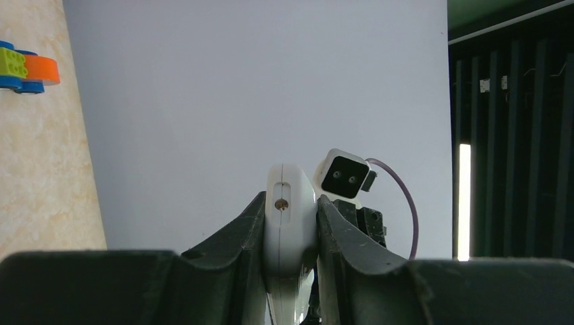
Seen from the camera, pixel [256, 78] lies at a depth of 0.728 m.
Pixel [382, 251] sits 0.076 m from the camera.
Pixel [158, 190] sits 0.716 m from the camera.
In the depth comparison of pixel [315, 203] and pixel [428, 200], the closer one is pixel [315, 203].
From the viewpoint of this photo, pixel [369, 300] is 0.051 m away.
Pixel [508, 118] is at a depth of 2.023 m.
